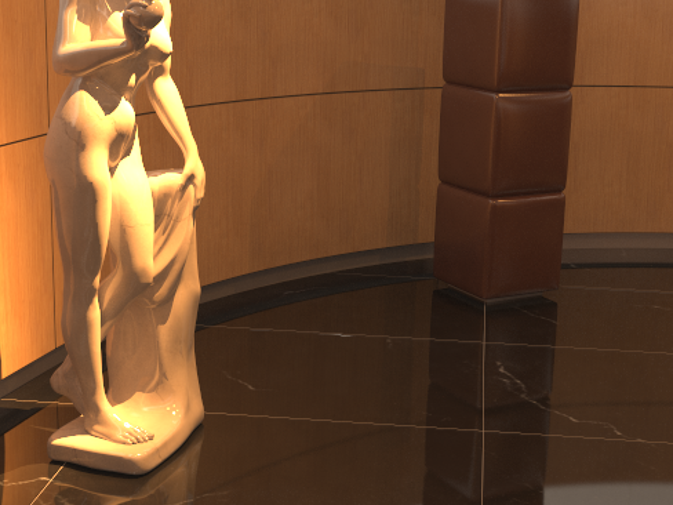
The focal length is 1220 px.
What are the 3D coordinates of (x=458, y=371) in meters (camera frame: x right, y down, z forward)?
(0.49, 0.48, 4.88)

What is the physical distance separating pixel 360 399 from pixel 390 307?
4.01 feet

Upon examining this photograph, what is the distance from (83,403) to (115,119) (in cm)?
96

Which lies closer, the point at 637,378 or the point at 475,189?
the point at 637,378

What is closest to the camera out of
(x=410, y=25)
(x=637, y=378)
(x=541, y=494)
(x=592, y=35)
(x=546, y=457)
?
(x=541, y=494)

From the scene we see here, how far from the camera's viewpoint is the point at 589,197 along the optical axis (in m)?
6.83

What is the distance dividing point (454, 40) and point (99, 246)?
2553 mm

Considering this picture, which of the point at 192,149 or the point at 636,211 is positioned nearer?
the point at 192,149

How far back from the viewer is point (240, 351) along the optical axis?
506 centimetres

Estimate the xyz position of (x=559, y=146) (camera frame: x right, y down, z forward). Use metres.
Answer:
(1.05, -0.50, 5.74)

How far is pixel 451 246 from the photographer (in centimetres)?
593

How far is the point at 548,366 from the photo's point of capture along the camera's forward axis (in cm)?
497

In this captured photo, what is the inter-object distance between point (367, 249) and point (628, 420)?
2.23 m

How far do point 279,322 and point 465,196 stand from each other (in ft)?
3.61

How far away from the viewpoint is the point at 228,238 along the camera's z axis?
18.7 ft

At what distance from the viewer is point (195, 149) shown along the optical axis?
13.1 feet

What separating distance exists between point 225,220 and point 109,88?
2.01m

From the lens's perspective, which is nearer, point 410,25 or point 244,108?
point 244,108

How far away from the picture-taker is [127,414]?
4105 millimetres

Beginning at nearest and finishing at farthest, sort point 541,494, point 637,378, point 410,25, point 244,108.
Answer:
point 541,494
point 637,378
point 244,108
point 410,25

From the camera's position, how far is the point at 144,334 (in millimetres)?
4109

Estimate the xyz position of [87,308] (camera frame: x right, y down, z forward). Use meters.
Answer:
(-0.78, 0.17, 3.84)

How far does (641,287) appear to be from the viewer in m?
6.17
